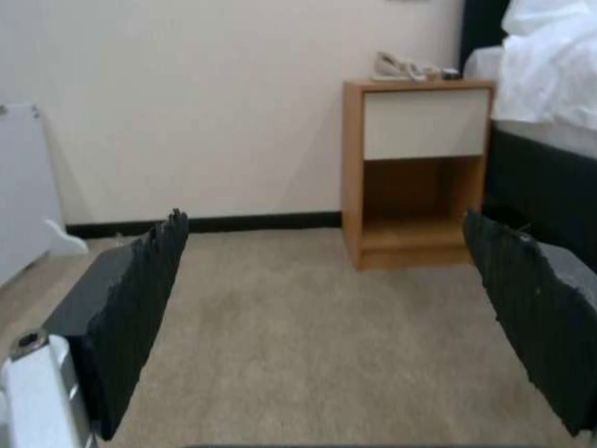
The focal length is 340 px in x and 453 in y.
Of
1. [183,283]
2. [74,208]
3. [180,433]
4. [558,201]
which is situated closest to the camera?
[180,433]

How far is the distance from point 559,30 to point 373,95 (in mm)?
424

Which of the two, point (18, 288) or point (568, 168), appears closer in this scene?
point (568, 168)

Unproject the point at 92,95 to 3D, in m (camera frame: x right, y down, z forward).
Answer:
(-0.720, -0.337, 1.182)

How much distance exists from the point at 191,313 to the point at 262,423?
14.73 inches

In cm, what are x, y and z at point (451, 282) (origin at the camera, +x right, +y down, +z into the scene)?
(45.0, 12.8, 99.0)

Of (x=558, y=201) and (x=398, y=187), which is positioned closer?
(x=558, y=201)

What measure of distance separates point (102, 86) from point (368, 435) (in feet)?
3.860

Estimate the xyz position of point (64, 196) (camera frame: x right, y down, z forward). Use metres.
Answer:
(-0.880, -0.079, 1.273)

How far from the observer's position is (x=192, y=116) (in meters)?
1.211

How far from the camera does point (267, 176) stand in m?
1.278

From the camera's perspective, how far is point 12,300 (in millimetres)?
986

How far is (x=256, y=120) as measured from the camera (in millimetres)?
1224

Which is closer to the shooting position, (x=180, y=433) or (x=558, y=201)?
(x=180, y=433)

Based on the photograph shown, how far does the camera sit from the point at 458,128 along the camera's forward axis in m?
0.949

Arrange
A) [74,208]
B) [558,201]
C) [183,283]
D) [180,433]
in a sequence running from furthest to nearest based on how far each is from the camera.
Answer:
[74,208] → [183,283] → [558,201] → [180,433]

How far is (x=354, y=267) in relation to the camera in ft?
3.547

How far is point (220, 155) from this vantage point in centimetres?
125.1

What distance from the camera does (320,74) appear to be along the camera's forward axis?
1194 mm

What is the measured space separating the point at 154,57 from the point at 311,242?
0.723 metres

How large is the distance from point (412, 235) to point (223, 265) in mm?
614

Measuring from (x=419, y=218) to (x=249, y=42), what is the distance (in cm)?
74.2

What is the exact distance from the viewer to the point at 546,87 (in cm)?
74.3
